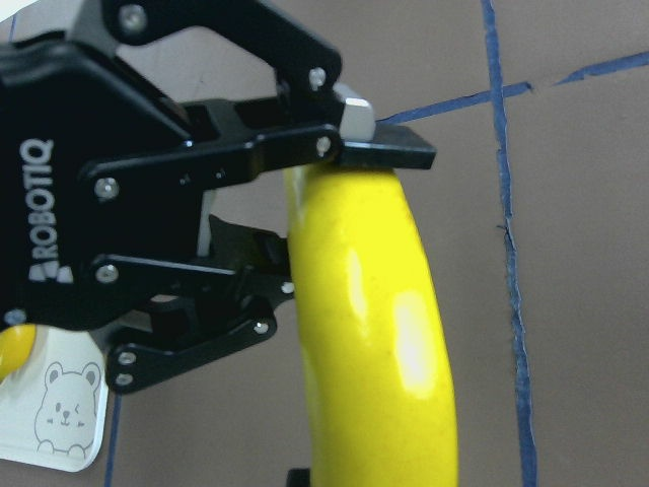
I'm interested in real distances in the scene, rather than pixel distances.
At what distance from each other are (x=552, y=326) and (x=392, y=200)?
0.23m

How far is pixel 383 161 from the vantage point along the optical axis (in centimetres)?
14.0

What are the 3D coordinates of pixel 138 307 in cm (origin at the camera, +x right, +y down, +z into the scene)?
(-5.4, 1.9, 13.5)

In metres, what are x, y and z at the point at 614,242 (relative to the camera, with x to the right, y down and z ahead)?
(0.190, 0.001, 0.308)

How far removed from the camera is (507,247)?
13.36 inches

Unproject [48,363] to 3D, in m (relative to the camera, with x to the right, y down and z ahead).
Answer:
(-0.331, 0.145, 0.557)

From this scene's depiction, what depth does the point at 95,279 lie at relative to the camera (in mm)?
124

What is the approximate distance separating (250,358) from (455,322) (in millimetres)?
187

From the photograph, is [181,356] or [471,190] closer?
[181,356]

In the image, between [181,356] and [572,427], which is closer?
[181,356]

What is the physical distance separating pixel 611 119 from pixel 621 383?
177 mm

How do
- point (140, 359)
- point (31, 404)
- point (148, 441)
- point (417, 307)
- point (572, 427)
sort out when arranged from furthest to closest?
point (31, 404), point (148, 441), point (572, 427), point (140, 359), point (417, 307)

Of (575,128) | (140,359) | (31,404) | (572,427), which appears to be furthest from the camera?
(31,404)

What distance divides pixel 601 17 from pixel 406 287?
13.39 inches

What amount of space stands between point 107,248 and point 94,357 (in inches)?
18.24

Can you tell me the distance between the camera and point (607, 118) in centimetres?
32.7

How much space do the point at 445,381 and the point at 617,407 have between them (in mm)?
237

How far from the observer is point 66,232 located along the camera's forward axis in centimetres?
11.7

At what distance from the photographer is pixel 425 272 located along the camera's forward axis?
0.13 meters

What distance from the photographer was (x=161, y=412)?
457 millimetres

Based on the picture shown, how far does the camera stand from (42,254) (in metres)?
0.12

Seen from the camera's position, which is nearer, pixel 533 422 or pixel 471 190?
pixel 533 422

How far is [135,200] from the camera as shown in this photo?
0.385ft
